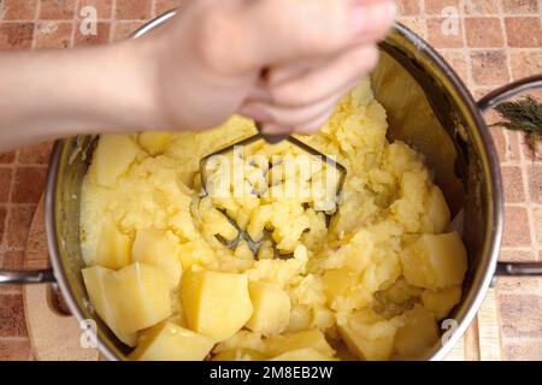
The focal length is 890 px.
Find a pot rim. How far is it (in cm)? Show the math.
Pixel: (485, 161)
Edges: (45, 219), (500, 176)
Apparent span = sqrt((500 - 45)^2 + (219 - 176)^2) = 457 px
True span: about 21.8 cm
Distance = focal length * true span / apparent span = 890 * 21.8 / 457 = 42.5 cm
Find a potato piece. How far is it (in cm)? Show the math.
Pixel: (129, 296)
Edges: (86, 285), (170, 307)
Apparent span = sqrt((170 - 86)^2 + (307 - 285)^2) = 87 px
True span: about 4.3 cm
Distance = focal length * true span / apparent span = 890 * 4.3 / 87 = 44.0 cm
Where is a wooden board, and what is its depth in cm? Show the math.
Pixel: (68, 330)
Edges: (24, 304), (498, 341)
Apparent span = sqrt((498 - 24)^2 + (341 - 304)^2) = 475 px
True span: about 24.5 cm
Distance = focal length * true span / apparent span = 890 * 24.5 / 475 = 45.9 cm
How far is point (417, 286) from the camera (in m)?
0.461
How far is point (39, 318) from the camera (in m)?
0.461
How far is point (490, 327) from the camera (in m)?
0.468
